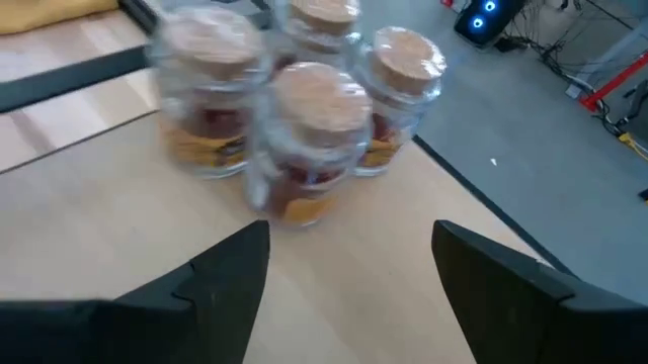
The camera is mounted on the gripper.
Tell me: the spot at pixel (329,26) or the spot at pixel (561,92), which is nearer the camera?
the spot at pixel (329,26)
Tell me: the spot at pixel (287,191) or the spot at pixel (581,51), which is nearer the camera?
the spot at pixel (287,191)
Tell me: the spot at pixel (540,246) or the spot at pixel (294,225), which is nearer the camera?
the spot at pixel (294,225)
